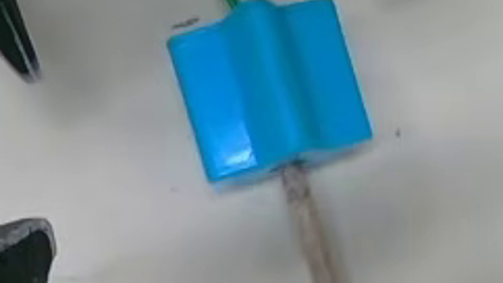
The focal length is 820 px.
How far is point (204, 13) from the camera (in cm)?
17.4
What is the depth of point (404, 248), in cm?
16.7
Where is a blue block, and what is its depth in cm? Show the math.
Position in the image: (269, 86)
Edges: (188, 108), (348, 60)
Size in the image = √((348 − 188)² + (108 − 60)²) = 167 px
Physical size ≈ 3.2 cm
Depth = focal length × physical size ÷ size in the image = 820 × 3.2 ÷ 167 = 15.7 cm
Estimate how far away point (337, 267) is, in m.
0.166
